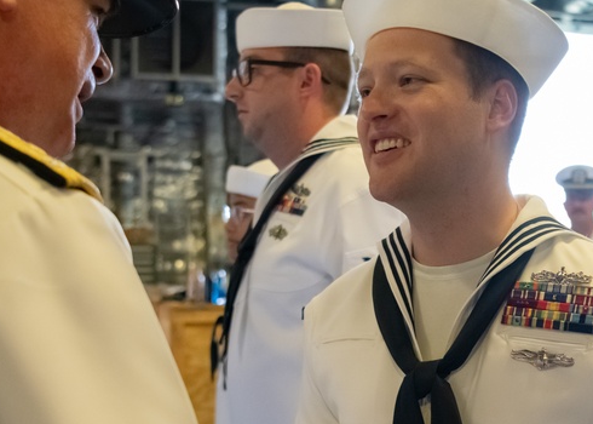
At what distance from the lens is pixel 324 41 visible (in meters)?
2.64

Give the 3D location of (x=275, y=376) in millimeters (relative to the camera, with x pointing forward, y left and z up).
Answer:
(2211, 58, -453)

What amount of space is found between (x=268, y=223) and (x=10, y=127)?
152 centimetres

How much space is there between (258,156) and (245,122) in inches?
301

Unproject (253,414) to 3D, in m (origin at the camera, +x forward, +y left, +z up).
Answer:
(2.25, 0.12, -0.57)

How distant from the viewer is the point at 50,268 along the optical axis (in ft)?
2.17

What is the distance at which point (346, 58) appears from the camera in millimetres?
2702

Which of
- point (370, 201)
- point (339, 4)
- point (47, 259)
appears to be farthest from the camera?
point (339, 4)

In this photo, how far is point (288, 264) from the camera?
7.36 feet

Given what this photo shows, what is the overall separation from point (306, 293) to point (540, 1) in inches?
344

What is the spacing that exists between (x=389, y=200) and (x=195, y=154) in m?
8.57

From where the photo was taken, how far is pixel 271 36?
2.63 meters

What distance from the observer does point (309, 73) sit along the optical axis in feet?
8.47

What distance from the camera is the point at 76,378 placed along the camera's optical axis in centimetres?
64

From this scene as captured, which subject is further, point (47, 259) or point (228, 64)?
point (228, 64)

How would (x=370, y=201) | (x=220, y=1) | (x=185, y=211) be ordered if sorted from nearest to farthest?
(x=370, y=201), (x=220, y=1), (x=185, y=211)

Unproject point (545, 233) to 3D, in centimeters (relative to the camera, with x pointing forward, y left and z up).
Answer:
(134, -41, -4)

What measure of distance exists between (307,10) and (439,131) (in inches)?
52.2

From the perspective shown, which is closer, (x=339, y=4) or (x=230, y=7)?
(x=339, y=4)

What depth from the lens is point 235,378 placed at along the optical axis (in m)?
2.34

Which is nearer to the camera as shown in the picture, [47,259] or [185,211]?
[47,259]

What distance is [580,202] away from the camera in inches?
228

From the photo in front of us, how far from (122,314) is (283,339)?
1556mm
